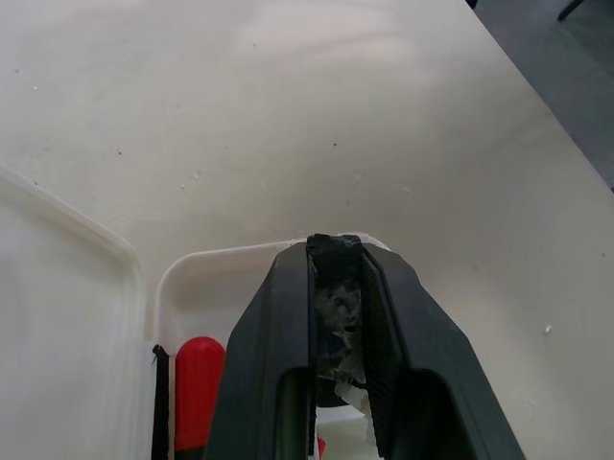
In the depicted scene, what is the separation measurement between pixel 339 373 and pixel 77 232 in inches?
5.19

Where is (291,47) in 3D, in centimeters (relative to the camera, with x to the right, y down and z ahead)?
(-1.0, -11.6, 23.7)

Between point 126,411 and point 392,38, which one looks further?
point 392,38

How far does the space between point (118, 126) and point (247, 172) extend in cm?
7.9

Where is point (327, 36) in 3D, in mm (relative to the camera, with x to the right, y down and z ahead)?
(13, -126, 242)

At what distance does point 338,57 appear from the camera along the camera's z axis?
0.758 feet

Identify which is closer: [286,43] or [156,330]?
[156,330]

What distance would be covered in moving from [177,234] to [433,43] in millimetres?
197

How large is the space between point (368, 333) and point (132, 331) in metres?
0.10

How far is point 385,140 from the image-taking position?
197mm

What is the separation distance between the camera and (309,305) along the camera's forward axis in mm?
70

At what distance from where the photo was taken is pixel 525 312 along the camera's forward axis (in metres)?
0.15

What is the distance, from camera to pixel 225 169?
18.6cm

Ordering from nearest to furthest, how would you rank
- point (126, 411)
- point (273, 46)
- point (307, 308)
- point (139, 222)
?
point (307, 308) < point (126, 411) < point (139, 222) < point (273, 46)

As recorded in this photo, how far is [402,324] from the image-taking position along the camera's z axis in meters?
0.06

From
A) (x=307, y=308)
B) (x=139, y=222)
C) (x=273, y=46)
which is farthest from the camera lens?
(x=273, y=46)

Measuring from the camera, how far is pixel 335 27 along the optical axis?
0.25 m

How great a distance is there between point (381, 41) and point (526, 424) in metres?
0.22

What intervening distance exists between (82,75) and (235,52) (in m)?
0.09

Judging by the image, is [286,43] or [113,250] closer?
[113,250]

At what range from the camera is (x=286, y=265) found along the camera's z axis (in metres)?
0.08

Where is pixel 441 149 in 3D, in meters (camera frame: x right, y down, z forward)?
(0.069, -0.042, 0.193)

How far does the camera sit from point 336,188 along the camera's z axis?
0.593 ft
